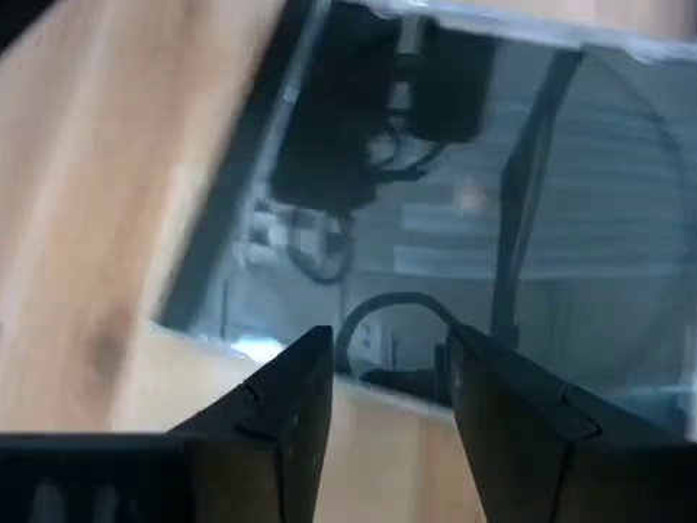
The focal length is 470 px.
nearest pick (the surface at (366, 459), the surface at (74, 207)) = the surface at (366, 459)
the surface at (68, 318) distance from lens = 6 inches
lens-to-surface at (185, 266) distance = 6 inches
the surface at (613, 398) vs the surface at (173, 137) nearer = the surface at (613, 398)
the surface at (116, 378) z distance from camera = 5 inches
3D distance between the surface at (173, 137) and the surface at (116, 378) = 3 inches
